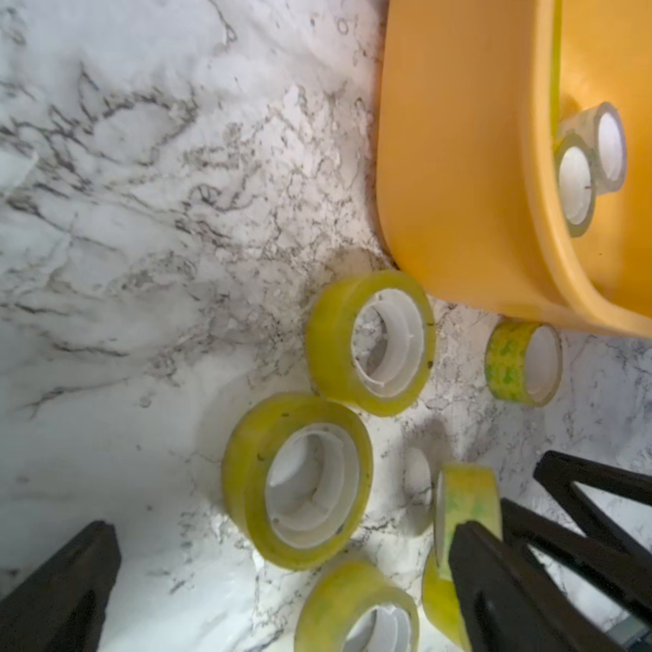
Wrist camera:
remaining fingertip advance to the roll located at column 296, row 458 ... 3 cm
